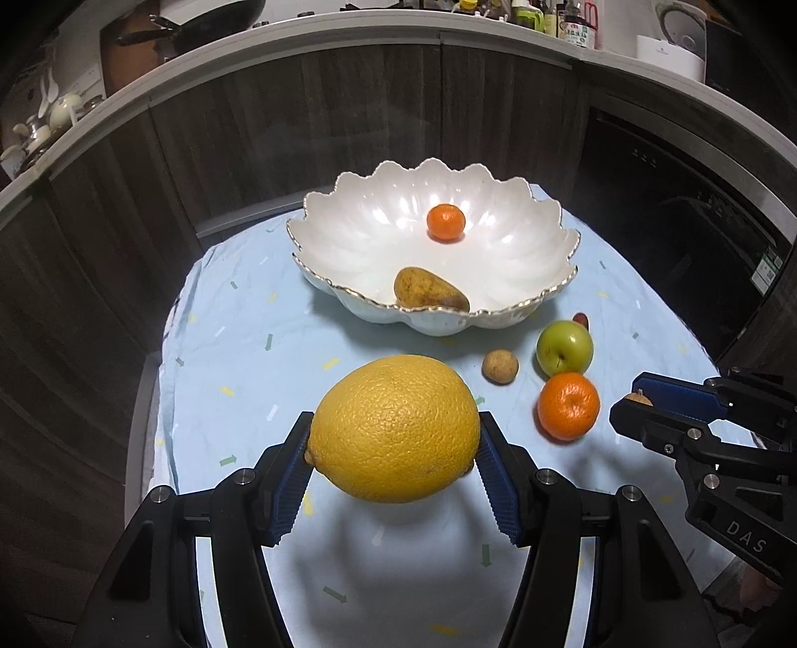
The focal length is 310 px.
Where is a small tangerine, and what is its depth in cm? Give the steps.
Location: (445, 223)
Edge pixels: (426, 221), (465, 225)
Size in the image = sqrt((465 - 426)^2 + (225 - 221)^2) = 39 px
Physical size ≈ 4.3 cm
Depth = focal length * physical size / size in the image = 310 * 4.3 / 39 = 34.2 cm
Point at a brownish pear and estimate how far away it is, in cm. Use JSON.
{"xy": [428, 290], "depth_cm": 22.4}
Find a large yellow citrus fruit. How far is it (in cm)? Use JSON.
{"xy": [395, 428], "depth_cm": 8.6}
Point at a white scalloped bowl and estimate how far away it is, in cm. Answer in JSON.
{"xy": [538, 239], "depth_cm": 29.7}
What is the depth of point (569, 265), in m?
0.225
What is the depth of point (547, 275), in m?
0.257
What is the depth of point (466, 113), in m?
0.521
